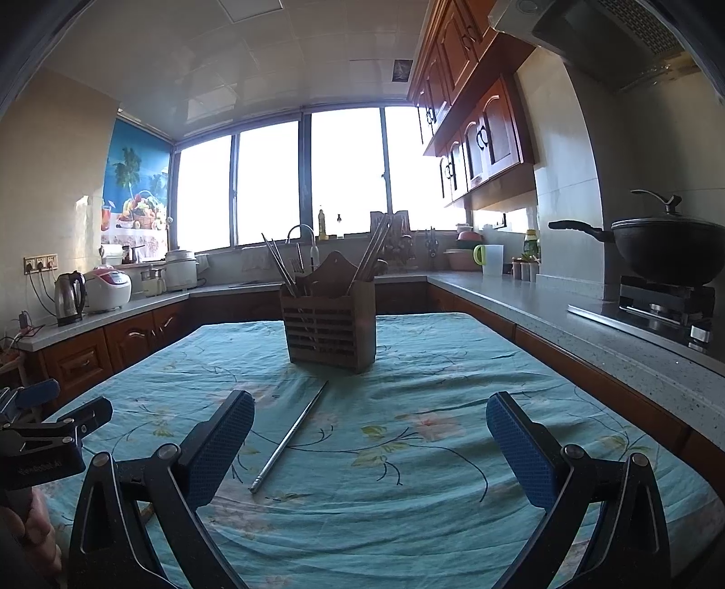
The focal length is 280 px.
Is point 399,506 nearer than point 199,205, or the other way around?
point 399,506

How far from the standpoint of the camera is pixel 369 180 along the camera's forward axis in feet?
6.80

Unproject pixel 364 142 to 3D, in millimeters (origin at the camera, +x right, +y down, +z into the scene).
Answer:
(-33, -1400, 2018)

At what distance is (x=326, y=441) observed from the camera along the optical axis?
0.25 metres

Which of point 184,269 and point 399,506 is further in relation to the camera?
point 184,269

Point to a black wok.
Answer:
(666, 249)

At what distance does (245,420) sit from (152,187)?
8.802ft

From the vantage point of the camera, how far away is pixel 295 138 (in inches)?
78.94

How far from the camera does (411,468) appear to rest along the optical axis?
206 mm

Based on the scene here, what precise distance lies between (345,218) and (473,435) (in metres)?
2.07

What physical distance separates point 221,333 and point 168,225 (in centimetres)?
217.2

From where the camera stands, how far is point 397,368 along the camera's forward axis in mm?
421

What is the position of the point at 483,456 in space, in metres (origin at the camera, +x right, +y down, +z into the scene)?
(0.101, 0.127, 0.206)

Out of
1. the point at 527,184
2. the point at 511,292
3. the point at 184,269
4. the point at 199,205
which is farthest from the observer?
the point at 199,205

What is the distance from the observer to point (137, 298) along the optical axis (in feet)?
4.71

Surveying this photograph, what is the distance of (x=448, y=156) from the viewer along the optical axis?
1631 mm

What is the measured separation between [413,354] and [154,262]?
2123 millimetres

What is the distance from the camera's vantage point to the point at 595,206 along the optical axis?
0.54 m
